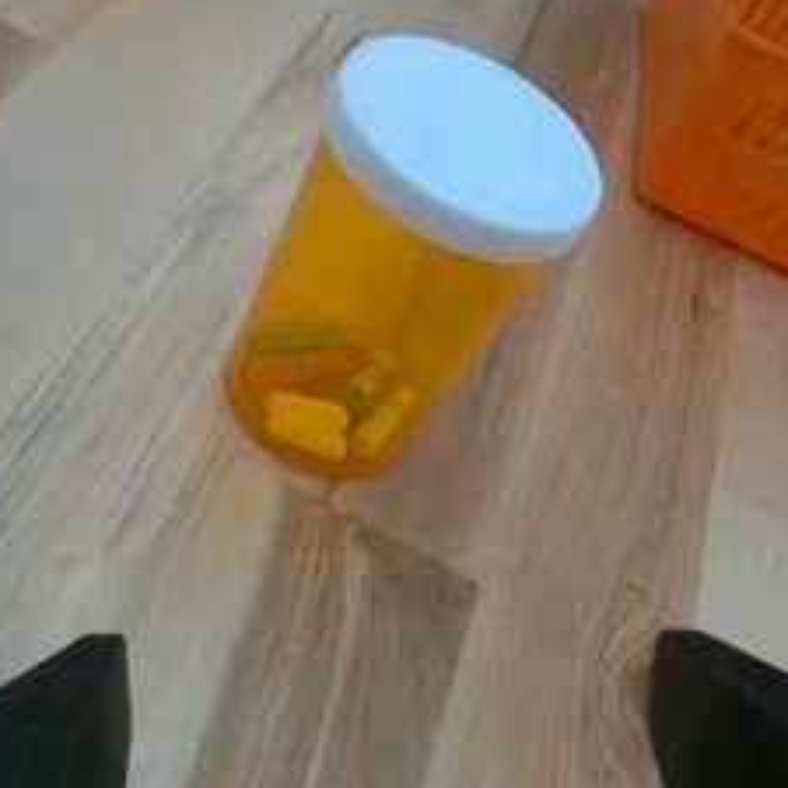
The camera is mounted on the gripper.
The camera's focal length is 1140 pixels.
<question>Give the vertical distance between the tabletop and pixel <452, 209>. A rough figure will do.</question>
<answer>0.07 m</answer>
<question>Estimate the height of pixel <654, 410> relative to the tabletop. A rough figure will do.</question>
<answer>0.00 m</answer>
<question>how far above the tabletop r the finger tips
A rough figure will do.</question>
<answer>0.07 m</answer>
